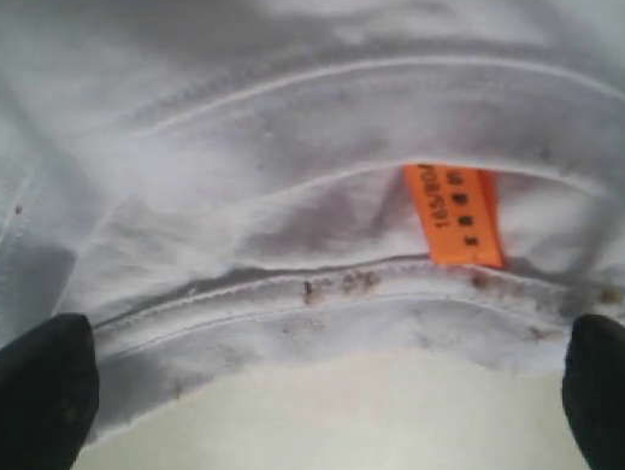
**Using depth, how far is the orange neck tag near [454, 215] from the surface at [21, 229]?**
Approximately 9.2 centimeters.

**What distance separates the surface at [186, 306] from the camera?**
Approximately 14.2 centimeters.

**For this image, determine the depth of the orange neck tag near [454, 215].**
Approximately 11.8 centimeters.

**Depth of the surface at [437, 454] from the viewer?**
Approximately 16.8 centimeters.

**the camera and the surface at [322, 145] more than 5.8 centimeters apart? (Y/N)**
Y.

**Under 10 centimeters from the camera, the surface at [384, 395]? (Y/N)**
N.

